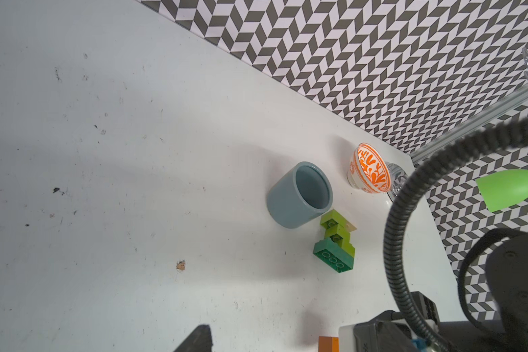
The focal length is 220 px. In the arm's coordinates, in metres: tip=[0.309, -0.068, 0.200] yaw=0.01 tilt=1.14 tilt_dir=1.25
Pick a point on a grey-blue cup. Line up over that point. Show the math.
Grey-blue cup: pixel (291, 200)
Going straight down, the gripper lands at: (174, 342)
Error right in the picture ≈ 0.101 m
Error up in the picture ≈ 0.160 m
Picture right, in the arm's axes = (cos(yaw), sin(yaw)) = (cos(0.01), sin(0.01)) = (1.000, 0.010)
Picture up, in the arm's axes = (-sin(yaw), cos(yaw)) = (-0.010, 1.000)
Move = error right × picture right + error up × picture up = 0.101 × (1.000, 0.010) + 0.160 × (-0.010, 1.000) = (0.099, 0.161) m
New position = tip + move = (0.309, -0.068) + (0.099, 0.161) = (0.408, 0.093) m
Length of the move = √(0.099² + 0.161²) = 0.189 m
Lined up before moving (within 0.02 m)? 0.189 ≥ 0.02, so no
